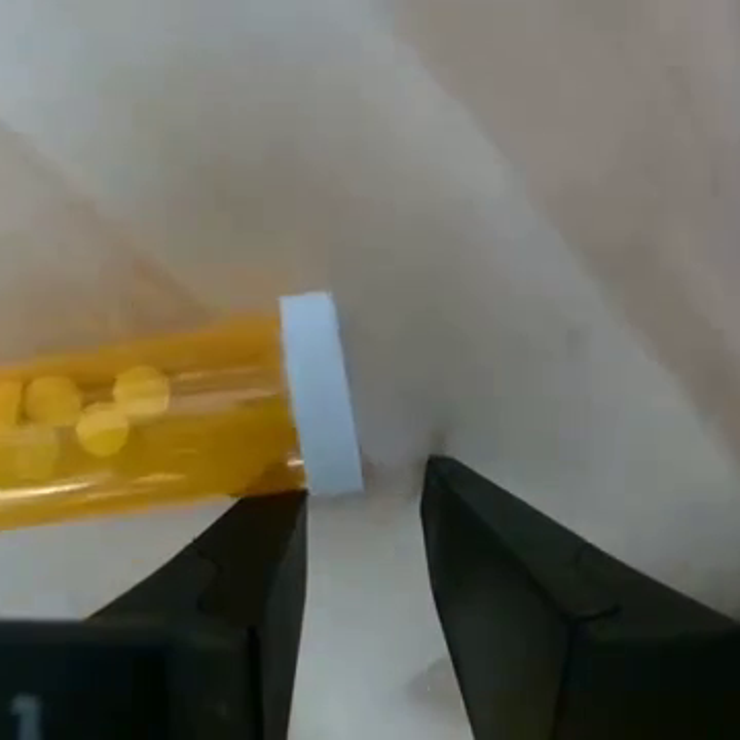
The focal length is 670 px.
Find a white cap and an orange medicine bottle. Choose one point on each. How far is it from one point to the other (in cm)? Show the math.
White cap: at (311, 340), depth ≈ 8.9 cm
Orange medicine bottle: at (202, 414), depth ≈ 8.7 cm
Offset across the image ≈ 1.7 cm
Depth offset = 8.9 − 8.7 = 0.2 cm
Total distance = √(offset across the image² + depth offset²) = √(1.7² + 0.2²) = 1.7 cm
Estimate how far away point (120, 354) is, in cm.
9.1
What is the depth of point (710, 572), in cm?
12.2
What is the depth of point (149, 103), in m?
0.084
